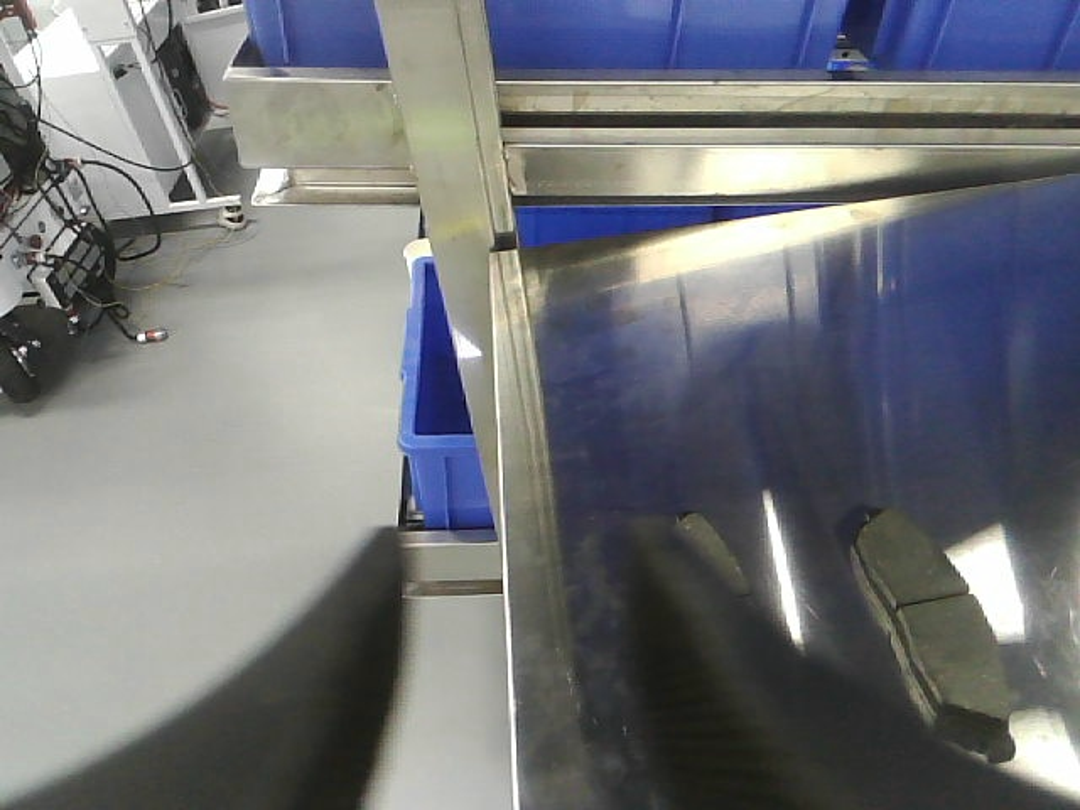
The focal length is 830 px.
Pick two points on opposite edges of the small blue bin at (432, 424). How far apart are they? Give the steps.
Real size ≈ 26.0 cm
Edges: (407, 314), (456, 526)
Apparent size = sqrt((456 - 407)^2 + (526 - 314)^2) = 218 px
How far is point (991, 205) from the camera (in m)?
0.58
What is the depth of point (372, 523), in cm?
141.1
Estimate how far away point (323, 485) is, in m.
1.49
